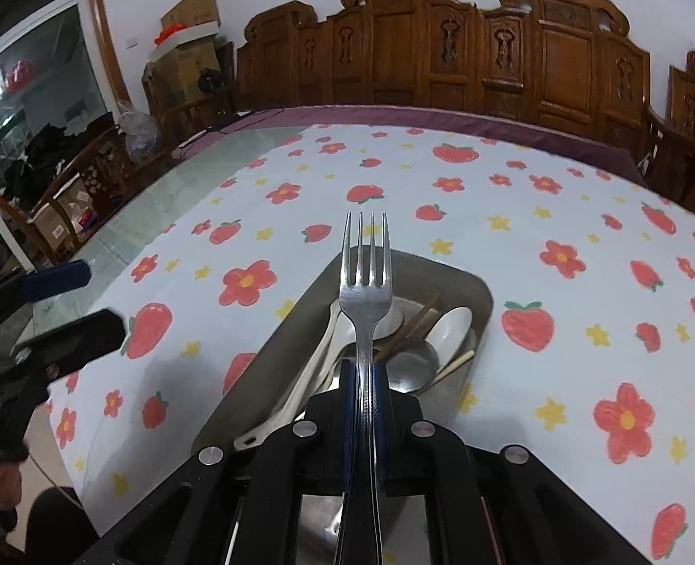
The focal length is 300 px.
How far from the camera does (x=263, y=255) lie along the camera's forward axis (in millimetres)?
341

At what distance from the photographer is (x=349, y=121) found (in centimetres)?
101.5

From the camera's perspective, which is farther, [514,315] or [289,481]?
[514,315]

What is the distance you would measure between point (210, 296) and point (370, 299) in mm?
229

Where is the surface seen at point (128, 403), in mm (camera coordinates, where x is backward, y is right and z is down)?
(-228, -225, 118)

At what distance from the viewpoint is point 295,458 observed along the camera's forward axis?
0.221 feet

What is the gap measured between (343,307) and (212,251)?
287mm

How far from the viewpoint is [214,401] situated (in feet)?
0.728

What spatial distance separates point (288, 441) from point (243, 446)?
0.137 metres

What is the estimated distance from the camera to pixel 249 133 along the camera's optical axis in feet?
2.541

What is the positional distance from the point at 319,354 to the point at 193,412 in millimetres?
125

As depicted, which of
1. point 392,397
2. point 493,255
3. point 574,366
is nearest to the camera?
point 392,397

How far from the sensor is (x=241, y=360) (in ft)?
0.807

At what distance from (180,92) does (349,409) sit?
199.0 centimetres

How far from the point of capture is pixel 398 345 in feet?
0.708

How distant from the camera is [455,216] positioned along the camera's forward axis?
334 millimetres

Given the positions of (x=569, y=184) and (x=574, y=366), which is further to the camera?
(x=569, y=184)

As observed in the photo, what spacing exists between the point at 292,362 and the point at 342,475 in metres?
0.157

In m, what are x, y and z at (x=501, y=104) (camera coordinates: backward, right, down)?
(-0.883, 0.569, -0.683)

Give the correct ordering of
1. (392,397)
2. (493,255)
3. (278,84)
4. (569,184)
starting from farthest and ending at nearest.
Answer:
(278,84), (569,184), (493,255), (392,397)

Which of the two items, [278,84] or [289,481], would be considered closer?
[289,481]

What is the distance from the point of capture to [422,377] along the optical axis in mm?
198

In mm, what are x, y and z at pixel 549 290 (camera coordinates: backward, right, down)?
(-238, 189, 6)
